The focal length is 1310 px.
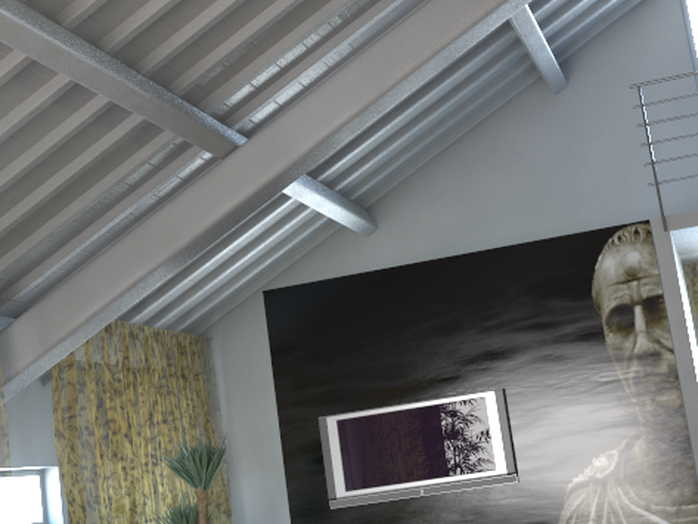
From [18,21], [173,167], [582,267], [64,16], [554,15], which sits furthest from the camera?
[554,15]

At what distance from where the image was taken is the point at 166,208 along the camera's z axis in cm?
816

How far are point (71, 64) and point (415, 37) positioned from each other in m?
2.38

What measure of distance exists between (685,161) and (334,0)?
158 inches

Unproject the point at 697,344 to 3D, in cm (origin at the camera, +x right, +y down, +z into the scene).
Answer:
(275, 65, 1028)

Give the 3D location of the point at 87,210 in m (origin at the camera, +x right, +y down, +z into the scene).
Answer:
(-1.64, -0.33, 8.29)

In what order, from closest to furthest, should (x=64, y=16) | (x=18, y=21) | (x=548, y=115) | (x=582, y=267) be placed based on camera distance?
(x=18, y=21) → (x=64, y=16) → (x=582, y=267) → (x=548, y=115)

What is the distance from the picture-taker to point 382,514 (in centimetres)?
914

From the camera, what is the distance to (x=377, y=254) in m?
11.2

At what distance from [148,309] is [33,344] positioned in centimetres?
198

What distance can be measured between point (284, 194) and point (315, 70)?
173 cm

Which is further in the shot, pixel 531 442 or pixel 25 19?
pixel 531 442

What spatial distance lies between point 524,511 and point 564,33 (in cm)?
387

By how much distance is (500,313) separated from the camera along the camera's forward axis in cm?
908

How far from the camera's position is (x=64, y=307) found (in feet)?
27.1

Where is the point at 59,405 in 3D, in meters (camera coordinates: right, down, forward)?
(-3.75, 1.86, 17.22)

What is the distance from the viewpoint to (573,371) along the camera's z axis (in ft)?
29.1

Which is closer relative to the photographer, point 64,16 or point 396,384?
point 64,16

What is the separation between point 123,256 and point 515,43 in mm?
3663

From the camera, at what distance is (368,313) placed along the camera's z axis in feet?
30.7

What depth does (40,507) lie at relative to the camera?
10.3 m

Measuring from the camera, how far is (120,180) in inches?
317

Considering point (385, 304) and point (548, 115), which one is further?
point (548, 115)
